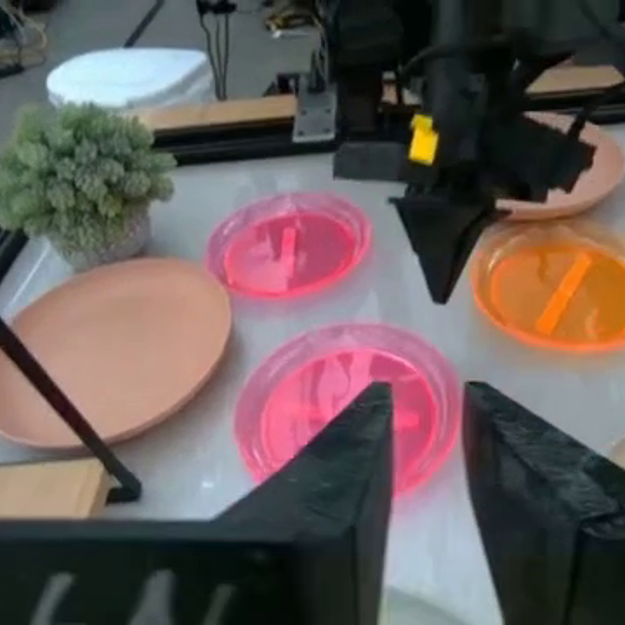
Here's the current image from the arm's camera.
Suppose the photo fades out column by column, beginning on the right. Is the pale pink plate at pixel (124, 332) gone before the middle of the picture? Format: JSON
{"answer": "no"}
Dragging the orange plate at pixel (572, 287) to the left in the image: away from the centre or toward the centre? Format: JSON
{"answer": "toward the centre"}
